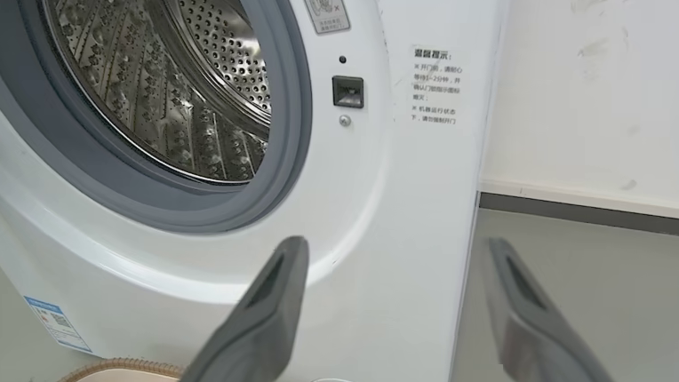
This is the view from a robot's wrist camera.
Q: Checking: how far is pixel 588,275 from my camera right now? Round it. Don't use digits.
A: Seventy-nine centimetres.
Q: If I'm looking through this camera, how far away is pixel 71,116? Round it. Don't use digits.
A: Fifty-two centimetres.
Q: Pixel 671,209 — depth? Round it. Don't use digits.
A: Eighty-three centimetres.
